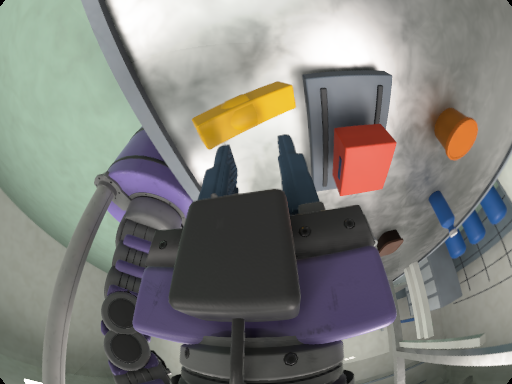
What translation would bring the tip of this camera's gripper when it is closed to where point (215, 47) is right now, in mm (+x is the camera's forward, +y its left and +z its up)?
(45, 54, 162)

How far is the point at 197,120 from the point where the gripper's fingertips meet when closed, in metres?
0.065

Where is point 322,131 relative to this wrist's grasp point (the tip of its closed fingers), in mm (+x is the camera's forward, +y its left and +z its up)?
(104, -98, 57)

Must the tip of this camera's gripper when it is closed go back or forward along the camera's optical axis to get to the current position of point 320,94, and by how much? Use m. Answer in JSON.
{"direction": "forward", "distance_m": 0.060}

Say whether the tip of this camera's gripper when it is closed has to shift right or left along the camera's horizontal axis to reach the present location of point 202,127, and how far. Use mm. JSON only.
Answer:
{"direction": "left", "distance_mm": 47}

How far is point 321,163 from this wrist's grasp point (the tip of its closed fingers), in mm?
188

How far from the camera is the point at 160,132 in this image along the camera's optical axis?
0.933 feet

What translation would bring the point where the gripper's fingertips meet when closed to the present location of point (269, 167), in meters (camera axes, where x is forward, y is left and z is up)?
(0.210, -0.026, 0.016)

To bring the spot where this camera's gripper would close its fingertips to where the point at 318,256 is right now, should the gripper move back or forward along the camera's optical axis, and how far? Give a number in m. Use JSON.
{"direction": "back", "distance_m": 0.095}

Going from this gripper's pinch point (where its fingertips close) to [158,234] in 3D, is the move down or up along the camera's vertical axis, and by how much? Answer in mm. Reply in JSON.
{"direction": "down", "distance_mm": 52}

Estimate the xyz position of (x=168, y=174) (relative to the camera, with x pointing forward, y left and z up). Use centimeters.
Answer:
(40.1, 19.9, 4.0)

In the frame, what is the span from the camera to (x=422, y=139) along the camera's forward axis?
286 mm

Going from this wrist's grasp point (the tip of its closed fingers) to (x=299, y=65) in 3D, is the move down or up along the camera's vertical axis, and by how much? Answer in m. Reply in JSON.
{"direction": "up", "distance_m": 0.144}

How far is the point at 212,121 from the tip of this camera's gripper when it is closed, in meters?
0.049

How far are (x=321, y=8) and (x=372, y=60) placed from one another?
10.7cm

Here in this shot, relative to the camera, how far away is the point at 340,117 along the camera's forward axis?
240mm

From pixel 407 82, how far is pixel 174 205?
1.817 ft

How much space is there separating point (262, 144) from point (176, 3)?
26.8 cm

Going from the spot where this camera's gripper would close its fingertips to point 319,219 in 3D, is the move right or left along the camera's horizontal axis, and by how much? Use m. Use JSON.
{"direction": "right", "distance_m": 0.024}

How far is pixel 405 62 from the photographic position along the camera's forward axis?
0.183 metres
